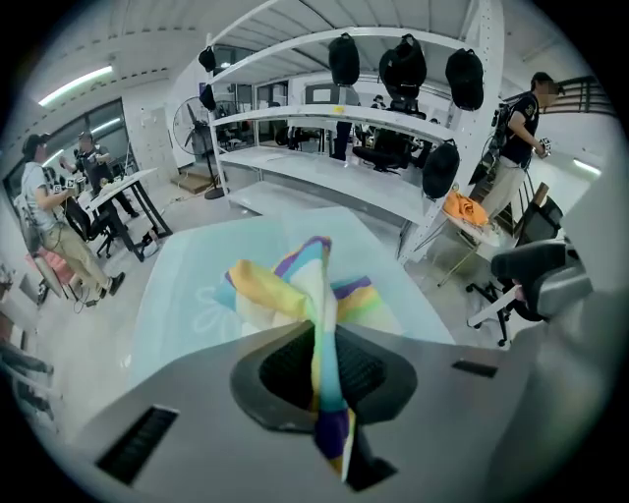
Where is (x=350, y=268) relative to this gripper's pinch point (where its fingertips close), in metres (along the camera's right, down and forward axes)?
(0.074, -0.010, 0.220)

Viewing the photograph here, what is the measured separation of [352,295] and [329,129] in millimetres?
2361

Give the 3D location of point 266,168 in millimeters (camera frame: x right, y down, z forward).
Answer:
(-364, -626, 1023)

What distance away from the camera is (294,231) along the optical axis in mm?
409

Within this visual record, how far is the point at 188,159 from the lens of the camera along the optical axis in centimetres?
271.2

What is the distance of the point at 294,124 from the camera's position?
1.746 meters

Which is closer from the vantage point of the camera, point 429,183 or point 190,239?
point 190,239

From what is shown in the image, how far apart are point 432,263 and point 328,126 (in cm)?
219.5

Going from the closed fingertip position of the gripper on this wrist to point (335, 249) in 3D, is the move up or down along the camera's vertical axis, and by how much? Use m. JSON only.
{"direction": "up", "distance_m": 0.055}

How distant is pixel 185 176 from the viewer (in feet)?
8.200

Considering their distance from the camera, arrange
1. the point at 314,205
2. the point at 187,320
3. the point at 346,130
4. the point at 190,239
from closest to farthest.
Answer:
the point at 187,320, the point at 190,239, the point at 314,205, the point at 346,130

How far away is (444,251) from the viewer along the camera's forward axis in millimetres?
1294

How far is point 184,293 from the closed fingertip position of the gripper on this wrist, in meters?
0.316

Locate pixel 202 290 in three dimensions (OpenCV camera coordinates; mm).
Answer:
(-231, 84, 259)

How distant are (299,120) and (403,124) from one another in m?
1.924

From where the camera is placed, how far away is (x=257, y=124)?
141.8 cm

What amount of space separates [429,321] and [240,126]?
20.341 feet

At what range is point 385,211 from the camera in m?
1.356

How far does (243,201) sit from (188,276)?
1.455 meters

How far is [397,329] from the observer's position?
0.742 feet

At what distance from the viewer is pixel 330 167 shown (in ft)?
3.372

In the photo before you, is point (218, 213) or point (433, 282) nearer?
point (433, 282)

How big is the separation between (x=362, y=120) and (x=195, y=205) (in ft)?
7.584

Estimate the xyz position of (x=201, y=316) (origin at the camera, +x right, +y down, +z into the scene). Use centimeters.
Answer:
(-20.7, 12.4, 22.0)

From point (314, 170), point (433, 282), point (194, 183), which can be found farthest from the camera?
point (194, 183)

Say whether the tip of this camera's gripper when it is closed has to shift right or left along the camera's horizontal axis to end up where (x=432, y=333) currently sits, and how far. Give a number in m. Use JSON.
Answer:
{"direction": "right", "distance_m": 0.223}

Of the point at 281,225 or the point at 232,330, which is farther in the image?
the point at 281,225
